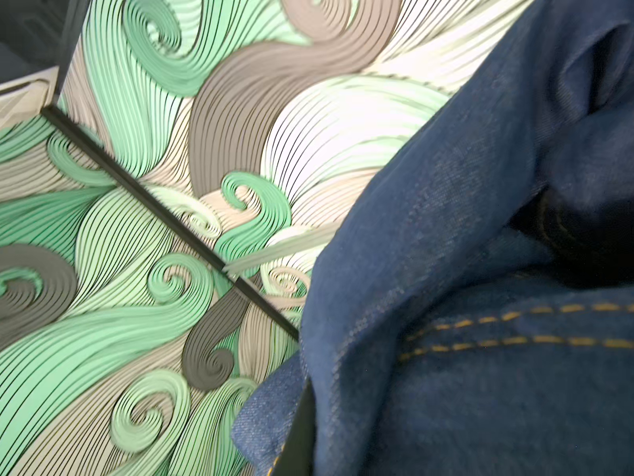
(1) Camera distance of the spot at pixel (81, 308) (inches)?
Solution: Approximately 25.3 inches.
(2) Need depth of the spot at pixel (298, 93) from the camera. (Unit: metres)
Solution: That's 0.454 metres.
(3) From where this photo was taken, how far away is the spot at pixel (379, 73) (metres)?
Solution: The spot at pixel (379, 73) sits about 0.391 metres away.
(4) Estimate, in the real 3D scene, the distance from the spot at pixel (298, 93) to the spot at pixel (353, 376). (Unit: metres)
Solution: Around 0.472 metres.
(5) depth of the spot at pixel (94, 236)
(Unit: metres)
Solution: Estimated at 0.680 metres.
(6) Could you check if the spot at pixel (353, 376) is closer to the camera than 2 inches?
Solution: No.
